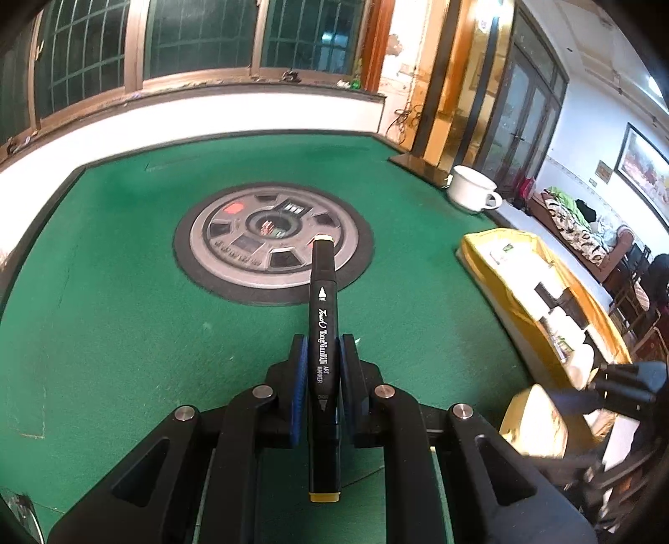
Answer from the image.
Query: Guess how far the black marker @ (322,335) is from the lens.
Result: ~11.8cm
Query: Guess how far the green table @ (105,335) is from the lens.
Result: ~15.5cm
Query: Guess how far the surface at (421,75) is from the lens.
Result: ~119.7cm
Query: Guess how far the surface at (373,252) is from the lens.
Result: ~27.9cm
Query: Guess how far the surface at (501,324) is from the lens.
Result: ~22.8cm
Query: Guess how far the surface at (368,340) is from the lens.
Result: ~19.7cm
